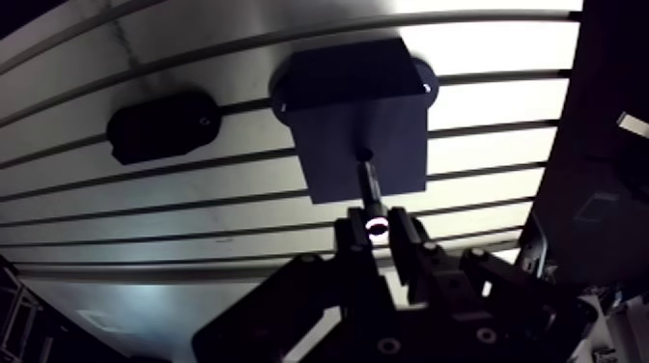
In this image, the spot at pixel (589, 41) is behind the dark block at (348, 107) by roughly 89.3 centimeters.
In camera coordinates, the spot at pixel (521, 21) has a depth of 20.7 centimeters.
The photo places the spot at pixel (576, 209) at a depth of 182.6 centimeters.
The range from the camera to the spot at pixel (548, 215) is 186.3 centimeters.
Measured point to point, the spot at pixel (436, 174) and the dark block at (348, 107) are 16.8 centimeters apart.
